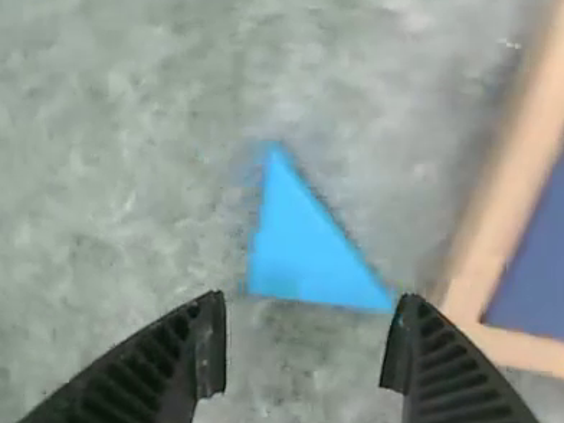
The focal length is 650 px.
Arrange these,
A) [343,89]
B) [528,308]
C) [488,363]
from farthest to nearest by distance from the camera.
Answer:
[528,308] → [343,89] → [488,363]

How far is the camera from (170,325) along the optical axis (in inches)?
4.52

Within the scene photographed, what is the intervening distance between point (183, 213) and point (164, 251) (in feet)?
0.036

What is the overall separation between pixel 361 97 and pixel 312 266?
0.135 feet

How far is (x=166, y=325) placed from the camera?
0.114 m

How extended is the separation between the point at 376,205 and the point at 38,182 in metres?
0.076

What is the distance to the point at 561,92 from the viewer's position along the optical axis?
0.443 ft

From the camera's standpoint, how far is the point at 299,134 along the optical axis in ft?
0.466

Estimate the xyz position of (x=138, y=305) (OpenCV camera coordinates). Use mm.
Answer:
(-35, 23, 158)

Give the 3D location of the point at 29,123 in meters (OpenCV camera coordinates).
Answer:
(-0.053, -0.019, 0.135)

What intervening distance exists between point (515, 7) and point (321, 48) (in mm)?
40

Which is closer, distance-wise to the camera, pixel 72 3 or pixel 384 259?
pixel 72 3

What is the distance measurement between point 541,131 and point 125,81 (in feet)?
0.283

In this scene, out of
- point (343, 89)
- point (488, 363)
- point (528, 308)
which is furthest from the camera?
point (528, 308)

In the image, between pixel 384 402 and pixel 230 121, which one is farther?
pixel 384 402

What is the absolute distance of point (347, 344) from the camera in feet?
0.554

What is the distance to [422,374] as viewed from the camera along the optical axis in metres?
0.104

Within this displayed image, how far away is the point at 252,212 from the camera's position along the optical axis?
5.88 inches

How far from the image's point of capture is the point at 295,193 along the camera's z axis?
145 mm

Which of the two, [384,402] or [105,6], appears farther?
[384,402]

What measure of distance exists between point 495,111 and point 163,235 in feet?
0.258

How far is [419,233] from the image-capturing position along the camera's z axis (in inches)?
6.13

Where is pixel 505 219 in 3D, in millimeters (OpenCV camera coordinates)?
(49, 2, 146)
